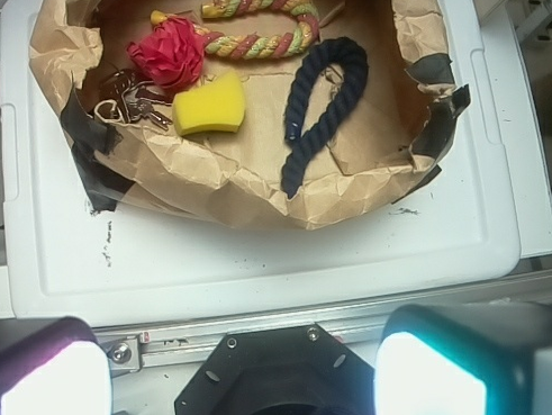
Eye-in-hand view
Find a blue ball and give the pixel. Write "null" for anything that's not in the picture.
null
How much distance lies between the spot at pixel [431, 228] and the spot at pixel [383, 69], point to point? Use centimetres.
Roughly 13.5 centimeters.
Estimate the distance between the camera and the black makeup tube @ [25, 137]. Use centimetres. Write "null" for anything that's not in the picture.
null
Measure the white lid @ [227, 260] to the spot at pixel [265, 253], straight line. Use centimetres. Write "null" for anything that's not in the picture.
My estimate is 3.0 centimeters.
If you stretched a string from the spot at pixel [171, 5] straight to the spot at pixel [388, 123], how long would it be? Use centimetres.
My estimate is 20.7 centimeters.
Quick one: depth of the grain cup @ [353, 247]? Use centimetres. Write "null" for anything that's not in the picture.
null
